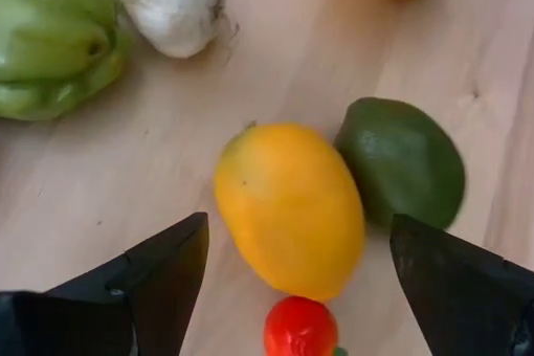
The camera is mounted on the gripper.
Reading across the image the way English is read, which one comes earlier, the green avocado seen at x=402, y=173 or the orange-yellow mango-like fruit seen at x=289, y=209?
the orange-yellow mango-like fruit
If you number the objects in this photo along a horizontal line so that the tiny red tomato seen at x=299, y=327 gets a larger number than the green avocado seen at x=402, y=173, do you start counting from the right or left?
right
